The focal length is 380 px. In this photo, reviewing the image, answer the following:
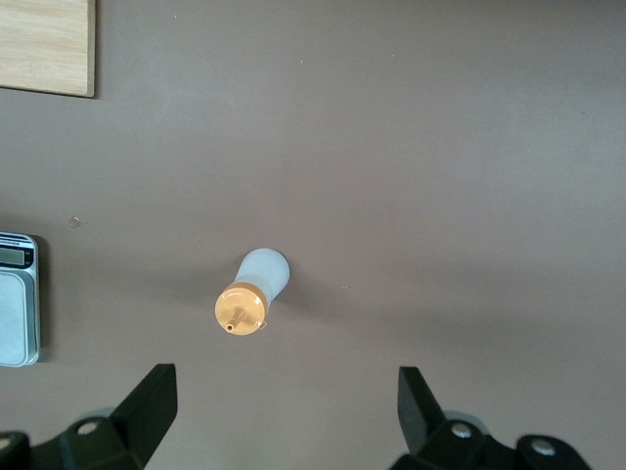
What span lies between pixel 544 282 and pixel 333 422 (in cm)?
37.9

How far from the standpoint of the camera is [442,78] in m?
0.49

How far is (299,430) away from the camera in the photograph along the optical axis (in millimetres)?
598

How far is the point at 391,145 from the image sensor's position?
0.51 metres

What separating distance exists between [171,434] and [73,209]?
385mm

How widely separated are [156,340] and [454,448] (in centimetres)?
56.8

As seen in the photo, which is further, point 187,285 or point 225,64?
point 187,285

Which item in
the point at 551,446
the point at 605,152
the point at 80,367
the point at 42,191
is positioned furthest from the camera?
the point at 80,367

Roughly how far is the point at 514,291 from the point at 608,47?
335mm

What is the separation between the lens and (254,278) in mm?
434

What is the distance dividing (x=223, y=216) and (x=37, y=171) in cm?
27.6

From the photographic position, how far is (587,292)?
1.756ft

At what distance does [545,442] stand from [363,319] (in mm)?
467

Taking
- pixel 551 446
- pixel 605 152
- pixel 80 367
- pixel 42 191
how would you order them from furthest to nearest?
pixel 80 367 → pixel 42 191 → pixel 605 152 → pixel 551 446

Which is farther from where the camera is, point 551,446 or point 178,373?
point 178,373

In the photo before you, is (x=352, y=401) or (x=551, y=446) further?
(x=352, y=401)

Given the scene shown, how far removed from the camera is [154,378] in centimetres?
13.4

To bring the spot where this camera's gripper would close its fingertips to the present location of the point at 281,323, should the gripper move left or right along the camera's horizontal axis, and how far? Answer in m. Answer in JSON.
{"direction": "left", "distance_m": 0.040}

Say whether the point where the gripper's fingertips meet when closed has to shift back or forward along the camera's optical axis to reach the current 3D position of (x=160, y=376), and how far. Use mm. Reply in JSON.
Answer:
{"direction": "back", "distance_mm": 28}

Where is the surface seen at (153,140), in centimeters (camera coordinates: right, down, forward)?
(-22.5, -13.3, 52.3)

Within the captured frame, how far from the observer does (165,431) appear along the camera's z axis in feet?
0.45

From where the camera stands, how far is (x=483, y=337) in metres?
0.56

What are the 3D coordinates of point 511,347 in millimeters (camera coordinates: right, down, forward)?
(289, 163, 556)

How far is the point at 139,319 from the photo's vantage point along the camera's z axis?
1.884 feet

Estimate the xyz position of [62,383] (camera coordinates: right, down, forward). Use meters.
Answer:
(-0.406, 0.235, 0.601)

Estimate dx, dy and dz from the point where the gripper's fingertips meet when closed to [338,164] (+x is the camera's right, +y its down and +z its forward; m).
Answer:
(0.043, -0.158, 0.354)

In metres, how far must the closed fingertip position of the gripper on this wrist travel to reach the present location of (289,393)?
0.46
